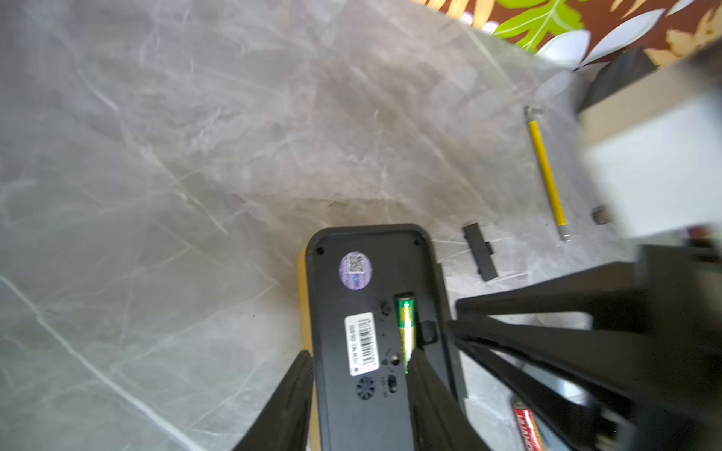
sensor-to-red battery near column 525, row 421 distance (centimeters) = 22
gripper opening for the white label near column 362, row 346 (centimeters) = 2
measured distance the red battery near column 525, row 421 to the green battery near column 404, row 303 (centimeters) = 17
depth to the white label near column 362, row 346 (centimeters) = 16
